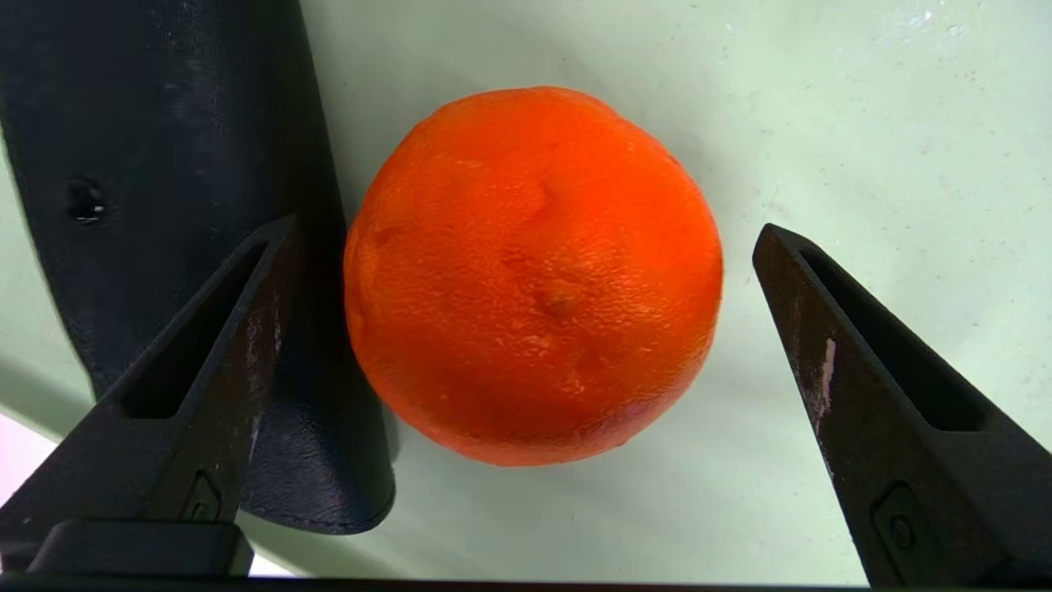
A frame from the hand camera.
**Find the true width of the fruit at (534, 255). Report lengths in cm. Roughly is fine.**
Around 6 centimeters, I'd say.

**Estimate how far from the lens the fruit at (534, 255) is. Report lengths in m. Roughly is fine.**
Depth: 0.09 meters.

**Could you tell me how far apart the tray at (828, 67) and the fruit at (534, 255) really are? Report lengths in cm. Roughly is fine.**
11 centimeters or so.

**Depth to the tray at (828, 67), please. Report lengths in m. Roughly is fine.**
0.15 meters.

